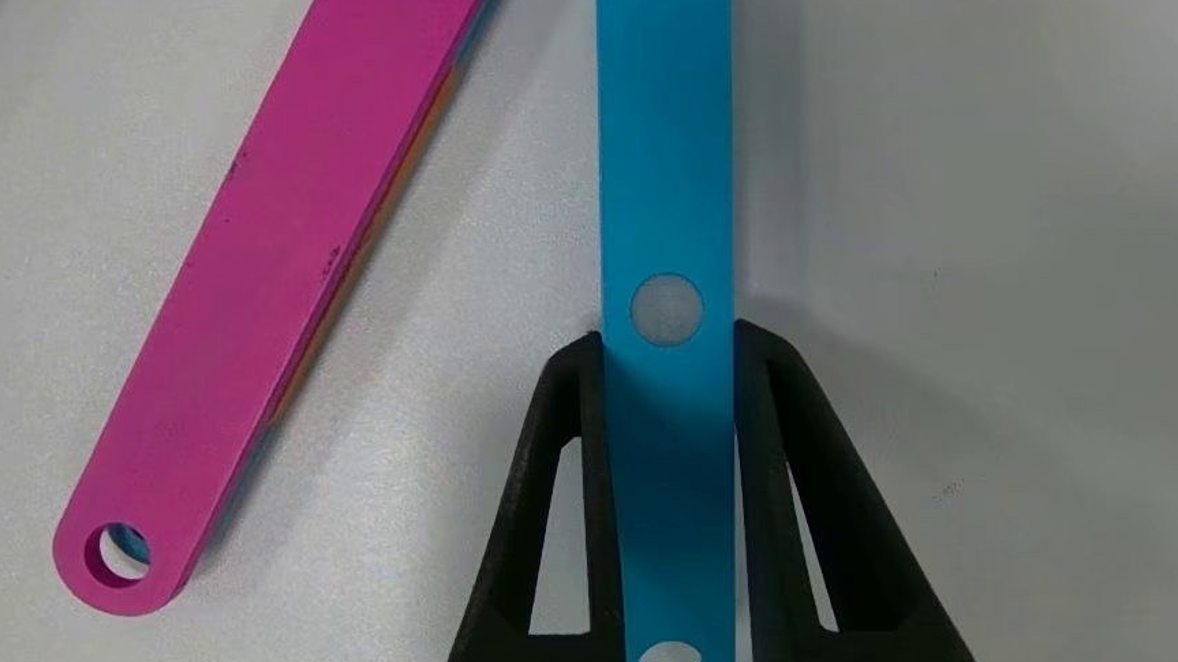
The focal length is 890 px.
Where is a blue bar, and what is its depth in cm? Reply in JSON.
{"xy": [665, 169], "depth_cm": 12.0}
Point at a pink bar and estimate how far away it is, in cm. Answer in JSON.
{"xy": [294, 253], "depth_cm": 12.1}
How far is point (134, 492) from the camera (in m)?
0.126
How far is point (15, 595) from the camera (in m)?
0.138
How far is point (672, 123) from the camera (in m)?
0.119
